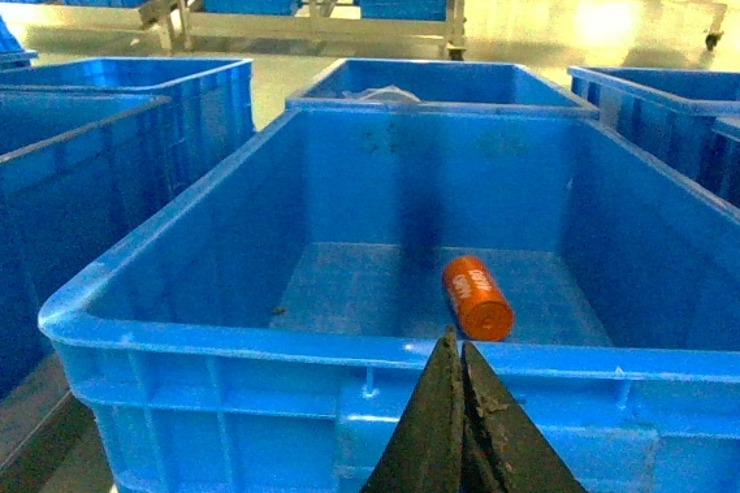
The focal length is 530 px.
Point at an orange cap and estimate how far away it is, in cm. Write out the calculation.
Location: (476, 298)
Opposite edges: (454, 314), (498, 287)
Apparent size = sqrt((498 - 454)**2 + (314 - 287)**2) = 52 px
Actual size ~ 4.5 cm
Depth = focal length * actual size / apparent size = 530 * 4.5 / 52 = 45.9 cm
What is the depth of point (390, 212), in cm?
58.9
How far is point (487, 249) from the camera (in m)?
0.60
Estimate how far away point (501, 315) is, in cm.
43.5
